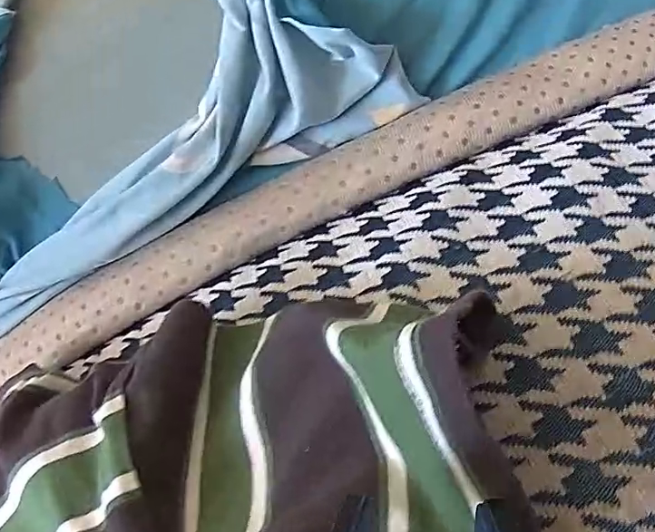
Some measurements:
how far away is point (523, 170) from the camera in this shot
1. 14.3 cm 2. 7.4 cm 3. 27.9 cm 4. 3.8 cm
Answer: 3
How far is point (397, 226) from me, looking through this camera?
1. 47.4 cm 2. 28.4 cm 3. 79.3 cm 4. 132.5 cm
Answer: 2
how about point (514, 166), is it farther than 70 cm from the camera
1. Yes 2. No
Answer: 2
distance from camera to point (617, 104)?
1. 95.4 cm 2. 29.6 cm 3. 53.1 cm
Answer: 2
